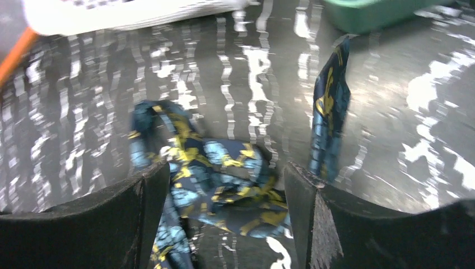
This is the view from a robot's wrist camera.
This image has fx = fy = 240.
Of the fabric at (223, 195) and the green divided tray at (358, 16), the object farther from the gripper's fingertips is the green divided tray.
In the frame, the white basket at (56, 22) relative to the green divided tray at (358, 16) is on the left.
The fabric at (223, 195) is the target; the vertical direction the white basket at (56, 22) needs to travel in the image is down.
